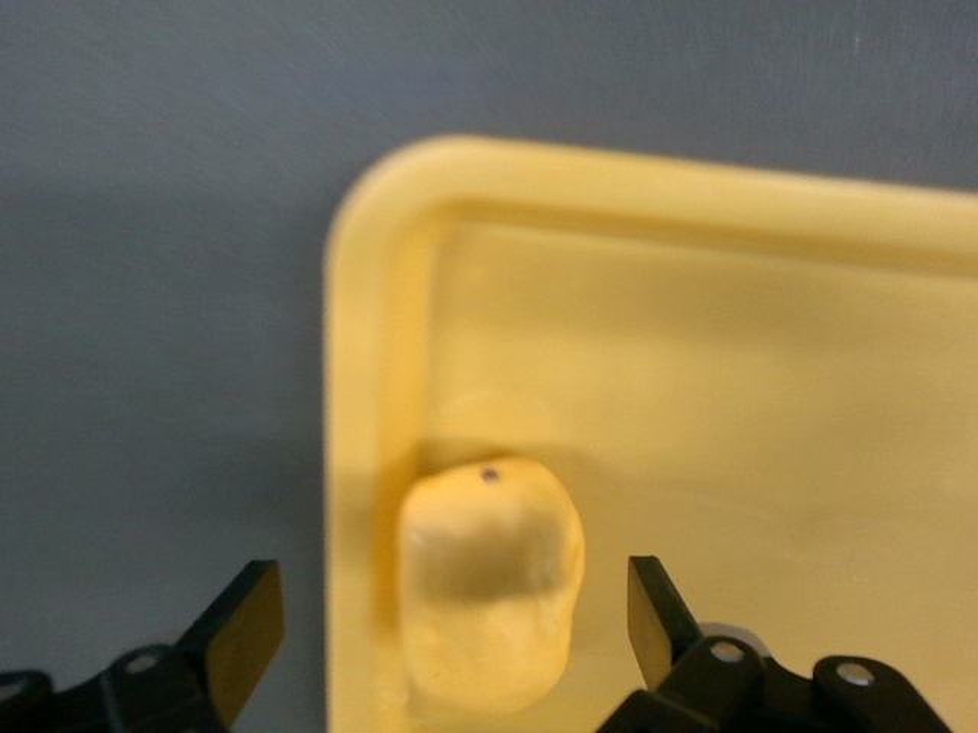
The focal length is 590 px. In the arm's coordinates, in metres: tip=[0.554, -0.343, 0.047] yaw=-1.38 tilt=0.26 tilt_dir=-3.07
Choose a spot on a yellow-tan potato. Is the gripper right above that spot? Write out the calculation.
Yellow-tan potato: at (491, 588)
Spot straight below the gripper: (461, 558)
Offset right in the image ≈ 0.008 m
Offset up in the image ≈ -0.010 m
Image right, in the arm's axes = (cos(yaw), sin(yaw)) = (cos(-1.38), sin(-1.38)) = (0.190, -0.982)
Image up, in the arm's axes = (-sin(yaw), cos(yaw)) = (0.982, 0.190)
Move = offset right × image right + offset up × image up = 0.008 × (0.190, -0.982) + (-0.010) × (0.982, 0.190) = (-0.008, -0.010) m
Goal = tip + move = (0.554, -0.343) + (-0.008, -0.010) = (0.546, -0.353) m
Length of the move = √((-0.008)² + (-0.010)²) = 0.013 m
Lined up (within 0.02 m)? 0.013 < 0.02, so yes
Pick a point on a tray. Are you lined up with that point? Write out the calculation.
Tray: at (735, 382)
Spot straight below the gripper: (461, 558)
Offset right in the image ≈ 0.090 m
Offset up in the image ≈ 0.044 m
Image right, in the arm's axes = (cos(yaw), sin(yaw)) = (cos(-1.38), sin(-1.38)) = (0.190, -0.982)
Image up, in the arm's axes = (-sin(yaw), cos(yaw)) = (0.982, 0.190)
Move = offset right × image right + offset up × image up = 0.090 × (0.190, -0.982) + 0.044 × (0.982, 0.190) = (0.060, -0.080) m
Goal = tip + move = (0.554, -0.343) + (0.060, -0.080) = (0.614, -0.423) m
Length of the move = √(0.060² + (-0.080)²) = 0.100 m
Lined up (within 0.02 m)? 0.100 ≥ 0.02, so no
